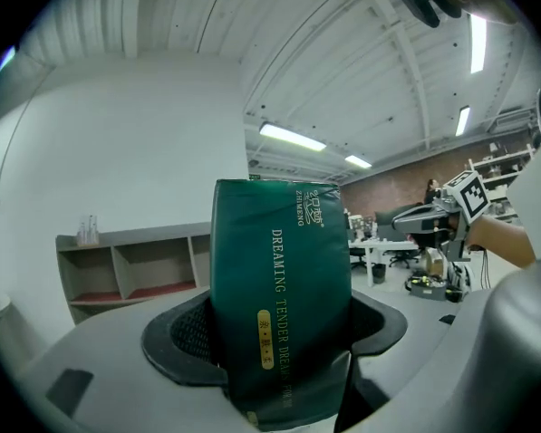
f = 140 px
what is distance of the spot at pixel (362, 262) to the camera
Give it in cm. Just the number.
264
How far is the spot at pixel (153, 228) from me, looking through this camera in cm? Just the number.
53
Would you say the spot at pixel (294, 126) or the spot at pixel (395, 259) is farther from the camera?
spot at pixel (395, 259)
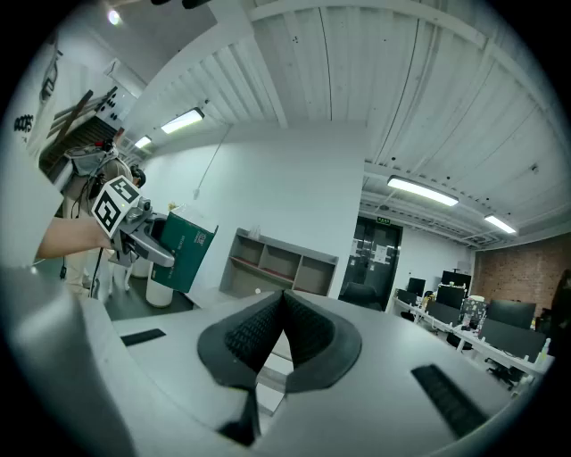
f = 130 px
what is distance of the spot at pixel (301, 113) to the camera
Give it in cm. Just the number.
144
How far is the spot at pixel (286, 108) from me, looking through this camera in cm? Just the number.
140
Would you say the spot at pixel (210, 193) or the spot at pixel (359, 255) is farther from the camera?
spot at pixel (359, 255)
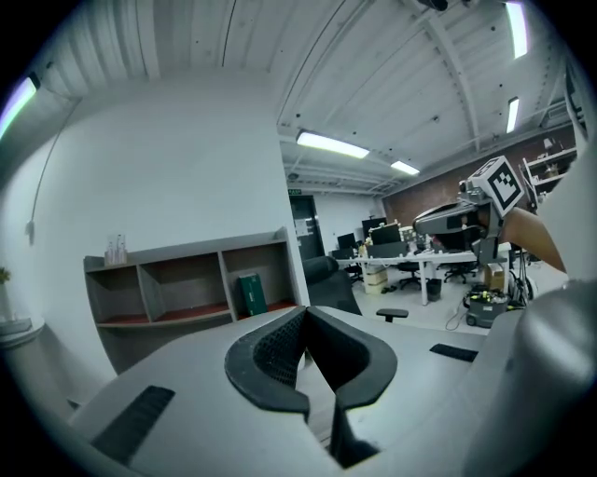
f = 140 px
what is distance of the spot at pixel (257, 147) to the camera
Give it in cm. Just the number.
72
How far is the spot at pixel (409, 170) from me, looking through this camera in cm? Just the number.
277
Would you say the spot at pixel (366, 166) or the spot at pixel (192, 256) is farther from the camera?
spot at pixel (366, 166)
